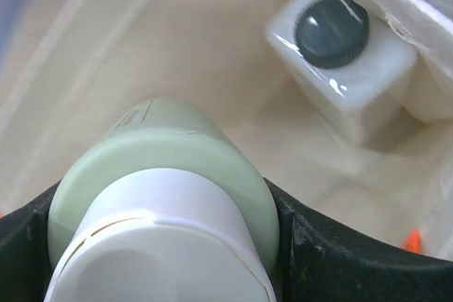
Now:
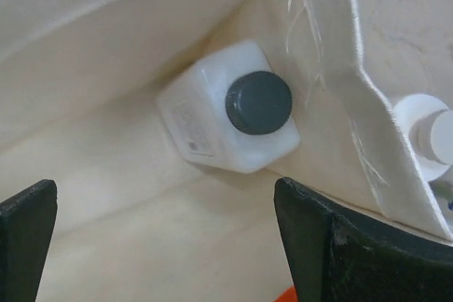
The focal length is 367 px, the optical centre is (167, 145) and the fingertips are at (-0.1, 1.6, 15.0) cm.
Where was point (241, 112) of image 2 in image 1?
[313, 50]
